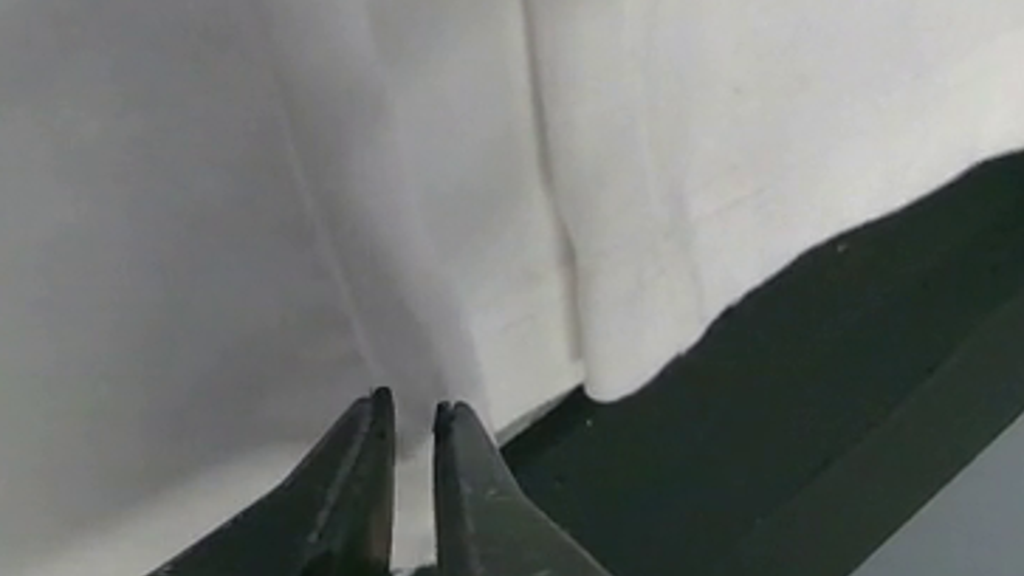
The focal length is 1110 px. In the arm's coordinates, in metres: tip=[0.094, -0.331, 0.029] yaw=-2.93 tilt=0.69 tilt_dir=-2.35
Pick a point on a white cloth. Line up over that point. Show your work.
White cloth: at (131, 32)
Spot straight below the gripper: (347, 361)
Offset right in the image ≈ -0.025 m
Offset up in the image ≈ 0.054 m
Image right, in the arm's axes = (cos(yaw), sin(yaw)) = (cos(-2.93), sin(-2.93)) = (-0.978, -0.210)
Image up, in the arm's axes = (-sin(yaw), cos(yaw)) = (0.210, -0.978)
Move = offset right * image right + offset up * image up = -0.025 * (-0.978, -0.210) + 0.054 * (0.210, -0.978) = (0.036, -0.048) m
New position = tip + move = (0.094, -0.331) + (0.036, -0.048) = (0.130, -0.379) m
Distance to move = sqrt(0.036^2 + (-0.048)^2) = 0.060 m
Lined up to begin with (within 0.02 m)? 0.060 >= 0.02, so no
